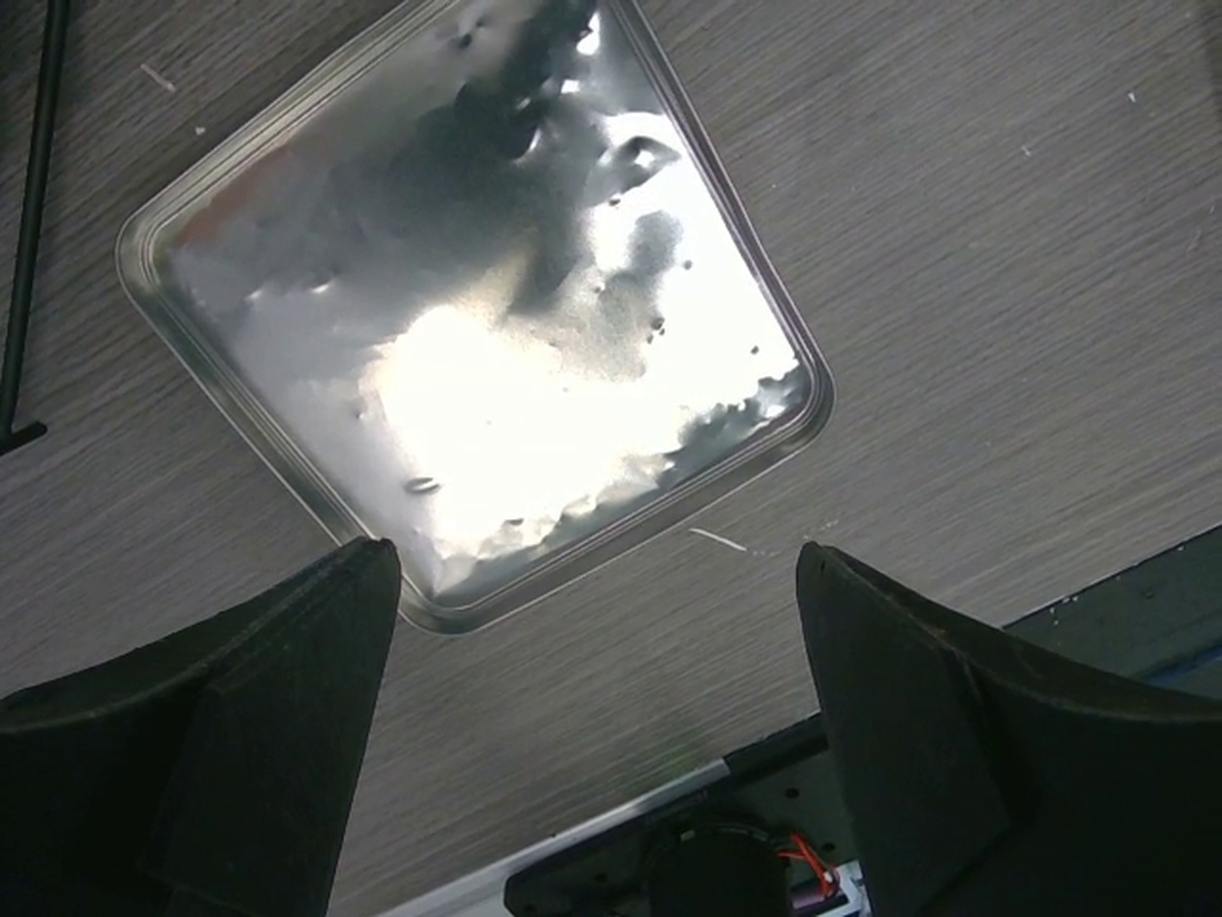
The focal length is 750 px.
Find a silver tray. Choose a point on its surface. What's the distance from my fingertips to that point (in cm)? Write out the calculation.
Where the fingertips would meet: pixel (596, 554), depth ~ 14.9 cm
Silver tray: pixel (468, 281), depth ~ 25.3 cm
Ahead = object depth - fingertip depth = 25.3 - 14.9 = 10.4 cm
Right of the fingertips ~ -4.5 cm
Down from the fingertips ~ -7.9 cm
Total distance = sqrt(ahead**2 + right**2 + down**2) = sqrt(10.4**2 + (-4.5)**2 + (-7.9)**2) = 13.8 cm
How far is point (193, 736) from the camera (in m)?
0.075
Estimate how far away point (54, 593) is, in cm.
29.6
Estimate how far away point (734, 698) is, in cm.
32.4
